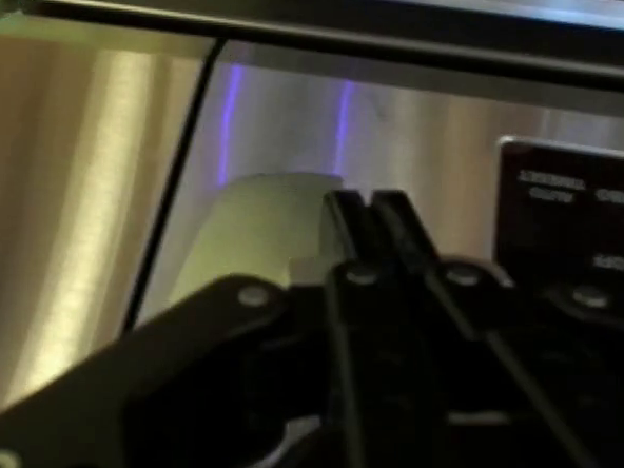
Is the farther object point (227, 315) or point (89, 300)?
point (89, 300)

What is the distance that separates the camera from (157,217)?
21.9cm

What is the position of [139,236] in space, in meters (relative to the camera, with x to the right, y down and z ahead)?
(-0.049, 0.001, 0.216)

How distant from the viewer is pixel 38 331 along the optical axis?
0.20m

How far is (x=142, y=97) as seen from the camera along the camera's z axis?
238 mm

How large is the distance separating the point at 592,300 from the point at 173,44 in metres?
0.17

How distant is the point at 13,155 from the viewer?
0.23 metres

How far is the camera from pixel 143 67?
244mm

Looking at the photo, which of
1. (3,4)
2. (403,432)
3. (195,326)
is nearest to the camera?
(403,432)

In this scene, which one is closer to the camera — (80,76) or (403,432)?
(403,432)

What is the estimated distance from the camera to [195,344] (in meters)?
0.11

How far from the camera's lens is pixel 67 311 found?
0.20 m

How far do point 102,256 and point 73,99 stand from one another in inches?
2.27

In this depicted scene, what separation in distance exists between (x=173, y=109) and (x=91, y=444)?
6.38 inches

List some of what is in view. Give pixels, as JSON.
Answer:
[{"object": "door", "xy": [430, 139]}]

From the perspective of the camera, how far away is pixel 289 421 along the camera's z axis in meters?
0.13

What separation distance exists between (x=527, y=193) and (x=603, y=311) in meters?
0.11

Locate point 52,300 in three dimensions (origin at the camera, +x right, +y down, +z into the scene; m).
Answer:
(-0.070, 0.018, 0.205)
